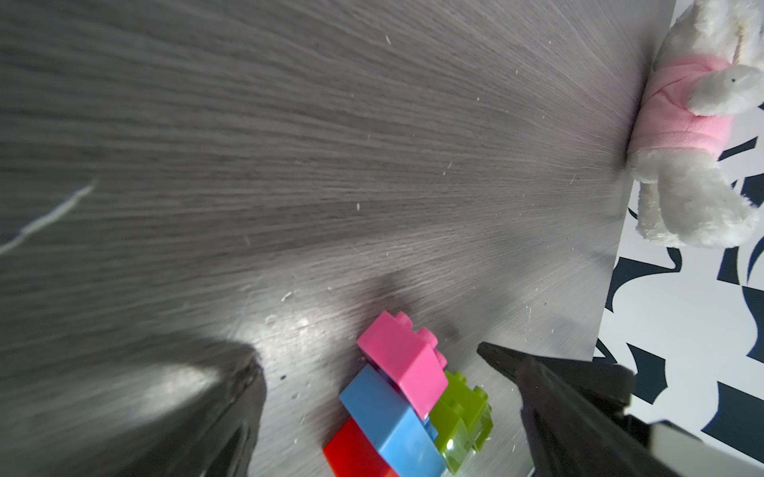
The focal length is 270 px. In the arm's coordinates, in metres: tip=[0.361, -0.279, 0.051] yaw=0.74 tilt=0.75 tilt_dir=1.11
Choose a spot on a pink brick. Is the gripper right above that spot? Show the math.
Pink brick: at (401, 351)
Going straight down, the gripper lands at: (340, 340)
Gap right in the image: about 0.016 m
Gap up in the image: about 0.000 m
Image right, in the arm's axes = (cos(yaw), sin(yaw)) = (cos(0.74), sin(0.74)) = (0.738, 0.674)
Image up, in the arm's axes = (-sin(yaw), cos(yaw)) = (-0.674, 0.738)
Move = gap right * image right + gap up * image up = 0.016 * (0.738, 0.674) + 0.000 * (-0.674, 0.738) = (0.012, 0.011) m
New position = tip + move = (0.361, -0.279) + (0.012, 0.011) = (0.373, -0.268) m
Length of the move = sqrt(0.012^2 + 0.011^2) = 0.016 m
Lined up (within 0.02 m)? 0.016 < 0.02, so yes
